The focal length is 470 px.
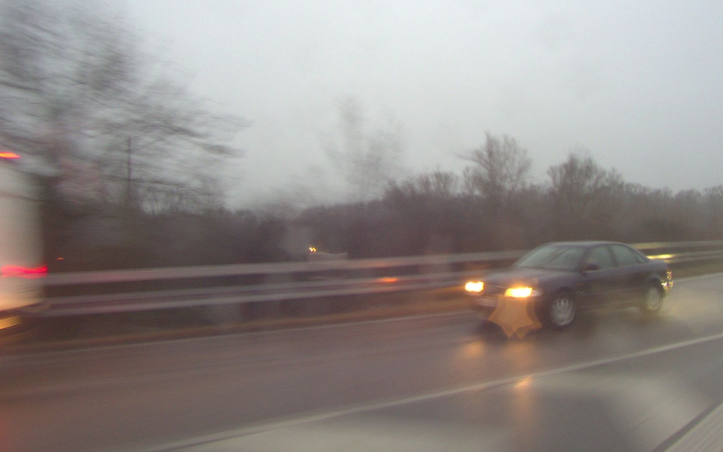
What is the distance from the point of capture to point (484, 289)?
794cm

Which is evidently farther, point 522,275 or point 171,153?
point 171,153

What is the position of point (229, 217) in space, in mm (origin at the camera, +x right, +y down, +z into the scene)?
(-3724, -247, 13390)

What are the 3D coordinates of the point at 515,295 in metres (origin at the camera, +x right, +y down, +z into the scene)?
(2.54, 1.10, 7.58)

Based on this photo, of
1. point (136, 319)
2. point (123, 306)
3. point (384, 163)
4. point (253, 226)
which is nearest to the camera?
point (123, 306)

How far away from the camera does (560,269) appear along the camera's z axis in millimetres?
7872

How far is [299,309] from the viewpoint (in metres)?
13.7

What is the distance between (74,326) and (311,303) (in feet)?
19.3

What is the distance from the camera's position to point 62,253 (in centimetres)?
1308

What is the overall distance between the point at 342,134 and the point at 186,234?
1023 cm

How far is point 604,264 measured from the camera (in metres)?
7.82

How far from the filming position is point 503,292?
7738mm

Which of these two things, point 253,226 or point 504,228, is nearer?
point 253,226

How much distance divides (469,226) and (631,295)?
8361 millimetres

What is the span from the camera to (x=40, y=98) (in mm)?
15572

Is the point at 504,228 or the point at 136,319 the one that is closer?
the point at 136,319

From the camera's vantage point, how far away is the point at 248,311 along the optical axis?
13.1 m

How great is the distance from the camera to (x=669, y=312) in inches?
334

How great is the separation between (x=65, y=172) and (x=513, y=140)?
207 ft

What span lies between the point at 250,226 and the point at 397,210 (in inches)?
186

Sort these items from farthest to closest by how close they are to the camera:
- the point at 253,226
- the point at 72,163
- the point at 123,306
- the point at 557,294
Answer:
the point at 72,163
the point at 253,226
the point at 123,306
the point at 557,294

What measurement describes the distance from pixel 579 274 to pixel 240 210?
31.4ft

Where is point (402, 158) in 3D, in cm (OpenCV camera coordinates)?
(201, -319, 2290)
